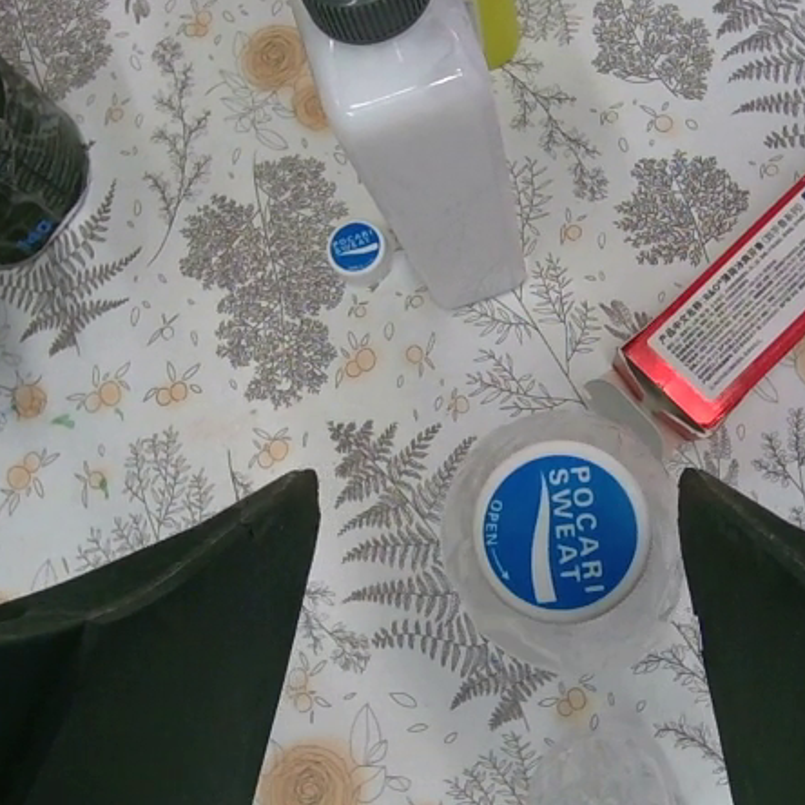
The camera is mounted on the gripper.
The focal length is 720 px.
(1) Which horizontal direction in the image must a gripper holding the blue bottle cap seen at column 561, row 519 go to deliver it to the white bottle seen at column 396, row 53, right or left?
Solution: left
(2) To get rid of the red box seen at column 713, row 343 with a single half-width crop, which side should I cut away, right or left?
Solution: right
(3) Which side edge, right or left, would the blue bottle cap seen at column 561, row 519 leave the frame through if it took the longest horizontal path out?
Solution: left
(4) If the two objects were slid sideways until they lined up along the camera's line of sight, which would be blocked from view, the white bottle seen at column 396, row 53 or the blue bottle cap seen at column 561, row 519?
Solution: the white bottle
